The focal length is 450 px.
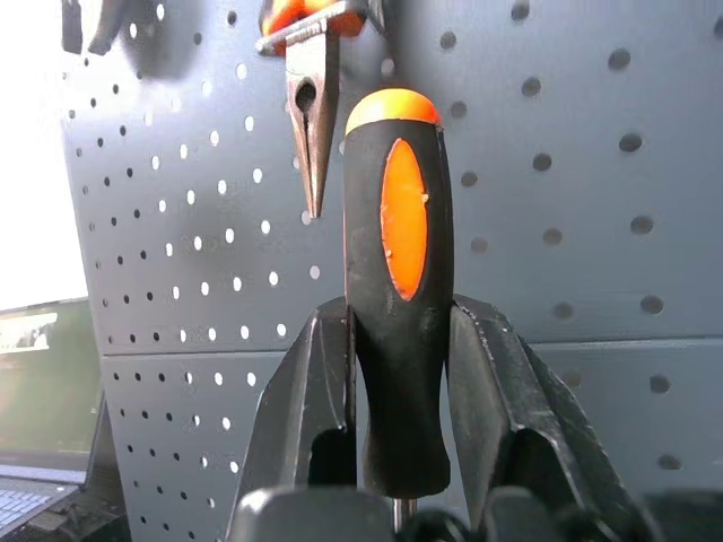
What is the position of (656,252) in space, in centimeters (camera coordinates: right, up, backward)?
(9.7, 0.8, -14.4)

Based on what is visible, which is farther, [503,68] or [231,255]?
[231,255]

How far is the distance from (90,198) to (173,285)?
8.9 centimetres

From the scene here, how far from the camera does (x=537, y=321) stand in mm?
165

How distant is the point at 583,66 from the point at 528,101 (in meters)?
0.02

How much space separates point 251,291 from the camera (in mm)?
217

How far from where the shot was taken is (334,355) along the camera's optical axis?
0.07 meters

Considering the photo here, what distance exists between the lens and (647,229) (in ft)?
0.47

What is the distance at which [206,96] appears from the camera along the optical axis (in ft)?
0.71

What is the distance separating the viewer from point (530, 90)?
0.498 ft

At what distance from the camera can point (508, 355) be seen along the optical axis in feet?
0.24

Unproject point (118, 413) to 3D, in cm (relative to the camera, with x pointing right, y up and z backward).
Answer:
(-15.9, -9.1, -29.2)

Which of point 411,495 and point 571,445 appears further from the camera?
point 411,495

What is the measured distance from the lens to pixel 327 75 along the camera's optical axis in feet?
0.47

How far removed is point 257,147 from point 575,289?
0.15 meters

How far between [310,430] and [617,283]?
131 millimetres

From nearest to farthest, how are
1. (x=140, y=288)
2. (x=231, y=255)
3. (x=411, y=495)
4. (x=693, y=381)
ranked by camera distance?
(x=411, y=495), (x=693, y=381), (x=231, y=255), (x=140, y=288)

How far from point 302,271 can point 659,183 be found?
13.8 centimetres

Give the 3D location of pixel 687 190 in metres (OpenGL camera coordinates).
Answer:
(0.102, 0.027, -0.137)

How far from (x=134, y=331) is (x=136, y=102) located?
133mm

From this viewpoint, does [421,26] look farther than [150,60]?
No

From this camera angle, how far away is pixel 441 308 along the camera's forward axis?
0.293ft

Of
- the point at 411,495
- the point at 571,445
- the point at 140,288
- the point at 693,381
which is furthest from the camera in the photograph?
the point at 140,288
